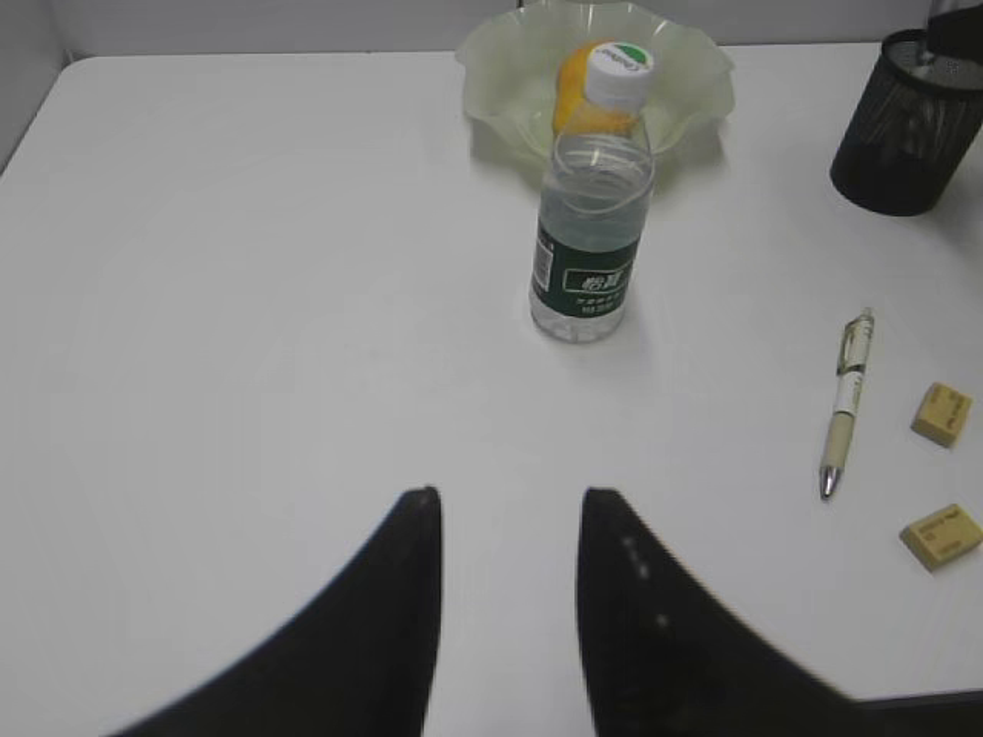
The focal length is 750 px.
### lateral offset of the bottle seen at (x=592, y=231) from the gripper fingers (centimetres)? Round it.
Right by 5 centimetres.

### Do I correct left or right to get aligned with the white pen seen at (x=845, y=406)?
Right.

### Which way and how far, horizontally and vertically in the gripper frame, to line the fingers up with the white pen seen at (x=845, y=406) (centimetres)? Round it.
Right by 19 centimetres, down by 11 centimetres.

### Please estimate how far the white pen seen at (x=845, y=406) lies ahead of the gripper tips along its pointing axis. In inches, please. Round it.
11 inches.

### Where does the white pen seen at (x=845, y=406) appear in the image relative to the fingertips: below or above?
Above.

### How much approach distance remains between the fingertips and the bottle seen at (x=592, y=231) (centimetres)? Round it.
28 centimetres.

